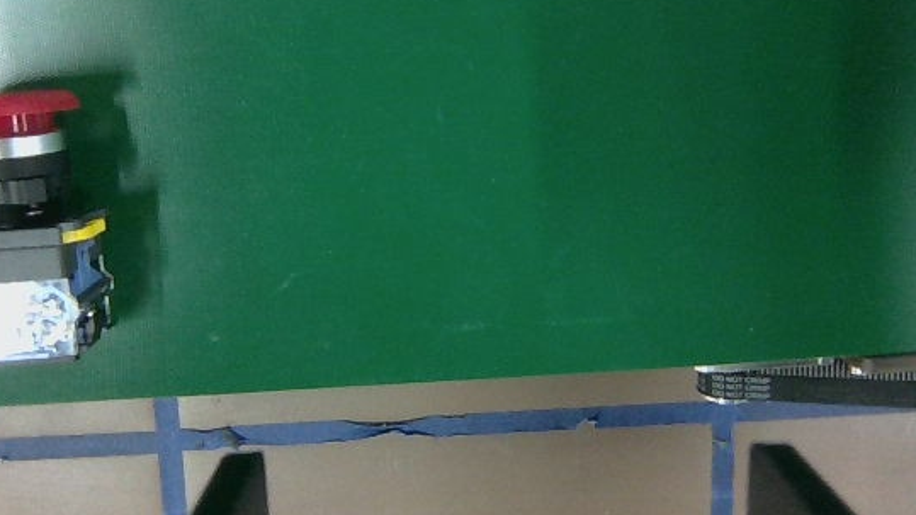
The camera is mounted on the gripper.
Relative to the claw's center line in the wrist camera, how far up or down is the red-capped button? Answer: 6.9 cm up
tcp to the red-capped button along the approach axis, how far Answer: 8.1 cm
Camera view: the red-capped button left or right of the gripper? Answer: Left
